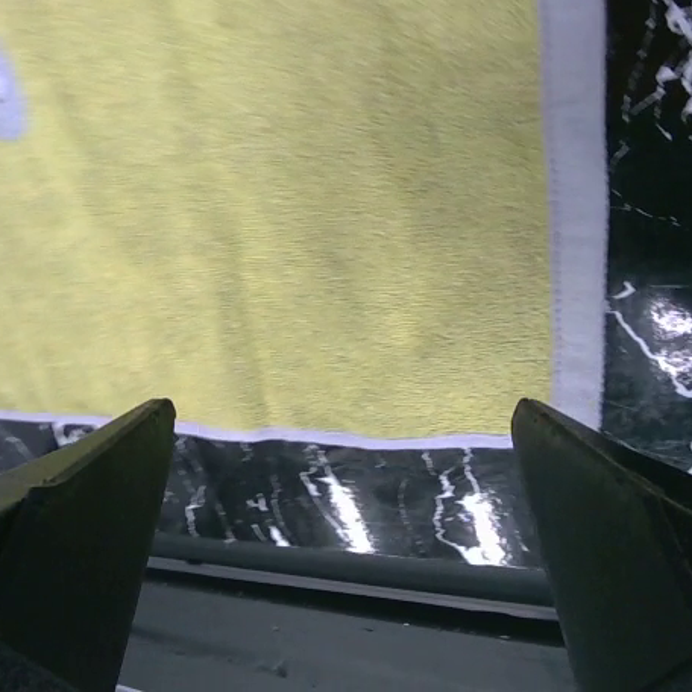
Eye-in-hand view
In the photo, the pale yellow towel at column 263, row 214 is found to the left of the gripper.
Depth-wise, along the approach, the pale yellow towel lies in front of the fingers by 0.10m.
